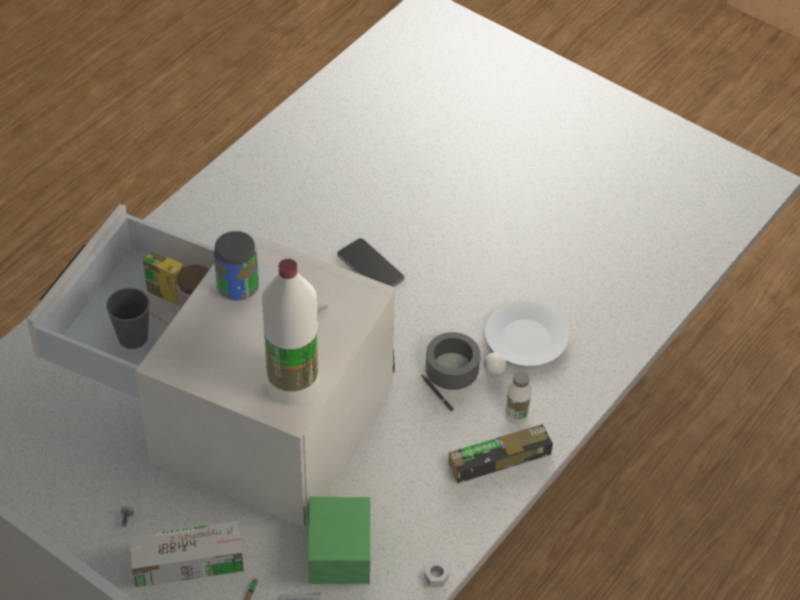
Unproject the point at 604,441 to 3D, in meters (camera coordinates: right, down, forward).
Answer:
(0.478, 0.331, 3.921)

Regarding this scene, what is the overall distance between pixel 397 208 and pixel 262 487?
0.79 metres

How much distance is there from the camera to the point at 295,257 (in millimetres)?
3058

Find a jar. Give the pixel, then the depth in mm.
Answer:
[236, 265], 2915 mm

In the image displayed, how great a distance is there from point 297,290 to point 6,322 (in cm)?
166.5

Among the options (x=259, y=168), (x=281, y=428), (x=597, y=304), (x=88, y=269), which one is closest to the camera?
(x=281, y=428)

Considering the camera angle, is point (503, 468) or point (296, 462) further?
point (503, 468)

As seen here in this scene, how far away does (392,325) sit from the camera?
10.089 feet

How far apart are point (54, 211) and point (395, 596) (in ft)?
6.03

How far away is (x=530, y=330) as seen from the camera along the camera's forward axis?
130.40 inches

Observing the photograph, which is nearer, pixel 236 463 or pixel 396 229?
pixel 236 463

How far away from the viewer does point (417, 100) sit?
3734 millimetres

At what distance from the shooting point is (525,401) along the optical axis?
3118 millimetres

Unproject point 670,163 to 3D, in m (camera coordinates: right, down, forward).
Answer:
(0.585, -0.295, 3.625)

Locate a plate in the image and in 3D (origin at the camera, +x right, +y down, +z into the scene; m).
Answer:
(527, 333), at (0.251, 0.066, 3.307)

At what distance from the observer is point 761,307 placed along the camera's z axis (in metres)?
4.19

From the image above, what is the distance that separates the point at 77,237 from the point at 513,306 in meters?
1.43

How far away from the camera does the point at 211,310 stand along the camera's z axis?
2.97 m

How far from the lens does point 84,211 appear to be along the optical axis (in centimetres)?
435.3
